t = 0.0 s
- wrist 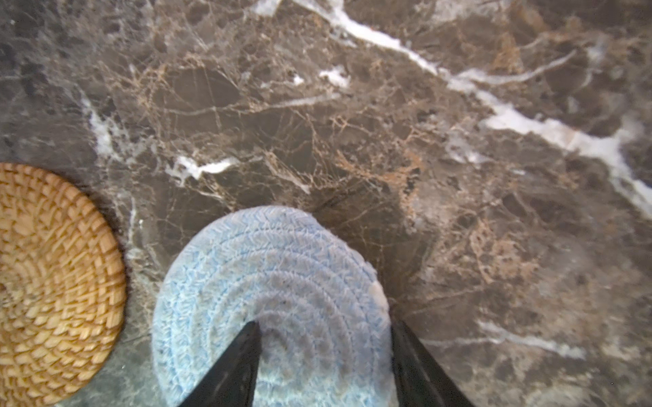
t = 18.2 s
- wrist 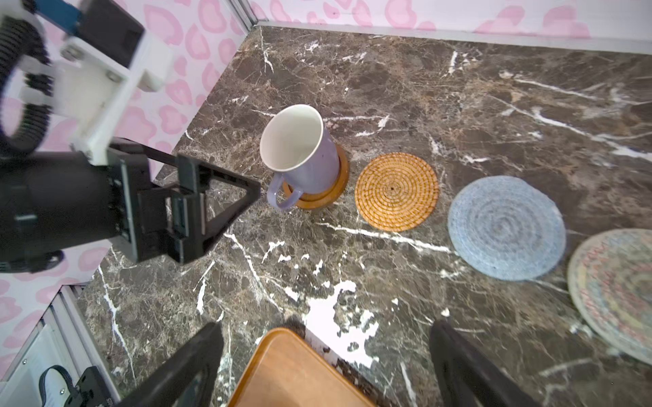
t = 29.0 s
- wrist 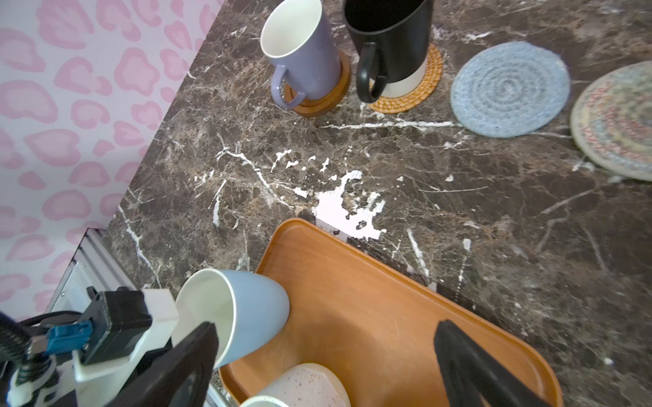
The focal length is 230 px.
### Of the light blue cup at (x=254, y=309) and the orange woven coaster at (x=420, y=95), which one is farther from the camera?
The orange woven coaster.

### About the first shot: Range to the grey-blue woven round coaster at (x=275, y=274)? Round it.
Approx. 4 inches.

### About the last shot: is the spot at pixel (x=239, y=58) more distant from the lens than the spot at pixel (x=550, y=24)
Yep.

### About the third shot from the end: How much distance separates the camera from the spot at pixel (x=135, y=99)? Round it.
Approx. 4 inches.

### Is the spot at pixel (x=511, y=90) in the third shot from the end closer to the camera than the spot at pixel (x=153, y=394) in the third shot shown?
Nope.

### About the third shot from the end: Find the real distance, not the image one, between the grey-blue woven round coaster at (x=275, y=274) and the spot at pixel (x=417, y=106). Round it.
Approx. 4 inches.

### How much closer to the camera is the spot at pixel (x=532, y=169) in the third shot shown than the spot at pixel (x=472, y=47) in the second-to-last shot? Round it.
4 inches.

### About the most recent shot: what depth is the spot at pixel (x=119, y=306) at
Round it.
Approx. 6 inches.

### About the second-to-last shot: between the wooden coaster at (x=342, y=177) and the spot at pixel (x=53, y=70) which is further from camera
The wooden coaster at (x=342, y=177).

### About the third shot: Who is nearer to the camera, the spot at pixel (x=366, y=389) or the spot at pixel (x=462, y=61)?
The spot at pixel (x=366, y=389).

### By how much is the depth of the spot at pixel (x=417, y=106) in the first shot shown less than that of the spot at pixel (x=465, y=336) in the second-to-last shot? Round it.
5 inches.

